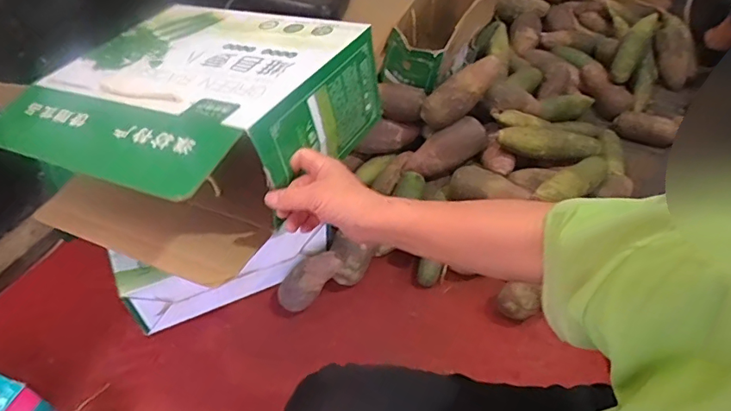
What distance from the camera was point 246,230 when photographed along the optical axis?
1.905 ft

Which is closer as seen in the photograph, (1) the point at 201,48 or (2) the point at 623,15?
(1) the point at 201,48

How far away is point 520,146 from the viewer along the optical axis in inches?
38.23

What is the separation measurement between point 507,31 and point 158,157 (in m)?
1.143

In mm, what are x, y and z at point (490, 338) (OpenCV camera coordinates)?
(221, 235, 901)

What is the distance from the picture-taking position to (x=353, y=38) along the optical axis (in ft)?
2.040

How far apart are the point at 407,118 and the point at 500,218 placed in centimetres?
61.9

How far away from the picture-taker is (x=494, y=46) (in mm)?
1342

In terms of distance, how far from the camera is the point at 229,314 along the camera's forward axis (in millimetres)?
899

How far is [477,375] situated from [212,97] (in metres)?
0.624

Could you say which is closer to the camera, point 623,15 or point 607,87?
point 607,87

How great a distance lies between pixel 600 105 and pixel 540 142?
0.388 meters

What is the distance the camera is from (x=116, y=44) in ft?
2.341

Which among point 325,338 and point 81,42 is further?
point 81,42

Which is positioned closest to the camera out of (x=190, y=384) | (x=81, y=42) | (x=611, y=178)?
(x=190, y=384)

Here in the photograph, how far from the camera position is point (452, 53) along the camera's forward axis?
111.0cm

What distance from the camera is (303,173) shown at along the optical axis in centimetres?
55.7

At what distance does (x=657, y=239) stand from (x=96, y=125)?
53.8cm

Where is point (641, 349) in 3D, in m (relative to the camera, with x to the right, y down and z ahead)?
(0.150, 0.078, 0.275)

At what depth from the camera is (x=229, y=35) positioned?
68.3 centimetres

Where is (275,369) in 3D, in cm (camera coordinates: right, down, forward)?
(-14.8, 26.9, 83.6)

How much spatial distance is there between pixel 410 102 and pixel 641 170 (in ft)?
2.073

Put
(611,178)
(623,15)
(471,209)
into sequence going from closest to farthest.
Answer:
1. (471,209)
2. (611,178)
3. (623,15)
